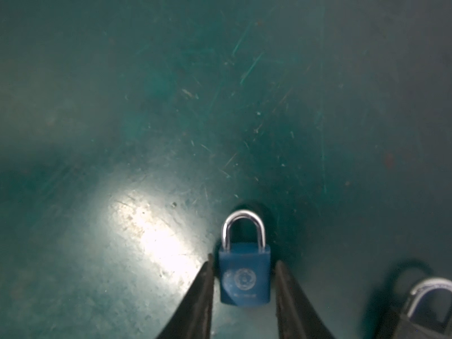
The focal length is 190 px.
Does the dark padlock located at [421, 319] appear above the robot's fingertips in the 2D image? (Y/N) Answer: N
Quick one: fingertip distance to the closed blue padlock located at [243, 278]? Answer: 0.4 centimeters
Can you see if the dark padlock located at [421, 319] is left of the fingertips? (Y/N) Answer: N
